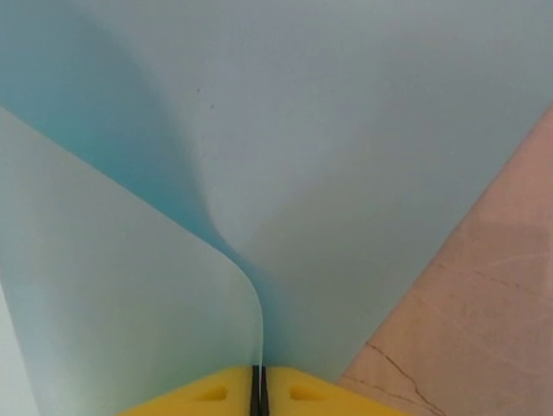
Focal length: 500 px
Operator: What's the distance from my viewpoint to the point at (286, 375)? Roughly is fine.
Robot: It's about 8 cm away.
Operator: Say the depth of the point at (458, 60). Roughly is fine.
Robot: Around 7 cm.
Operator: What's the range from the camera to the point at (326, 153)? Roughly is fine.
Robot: About 8 cm.
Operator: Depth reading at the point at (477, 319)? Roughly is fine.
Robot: I'd estimate 8 cm.
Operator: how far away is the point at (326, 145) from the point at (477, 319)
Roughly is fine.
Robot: Close to 4 cm.
